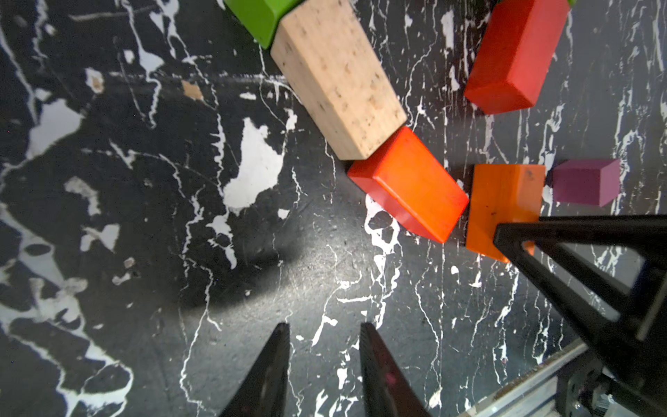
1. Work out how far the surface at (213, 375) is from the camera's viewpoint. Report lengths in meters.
The camera is 0.121 meters from the surface at (213, 375).
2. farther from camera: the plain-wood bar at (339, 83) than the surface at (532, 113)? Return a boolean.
false
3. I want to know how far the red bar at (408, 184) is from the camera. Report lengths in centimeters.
Its depth is about 11.2 centimeters.
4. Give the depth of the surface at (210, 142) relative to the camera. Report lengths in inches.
4.2 inches or so.
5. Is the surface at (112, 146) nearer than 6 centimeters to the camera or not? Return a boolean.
false
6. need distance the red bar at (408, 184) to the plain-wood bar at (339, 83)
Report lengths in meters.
~0.053 meters
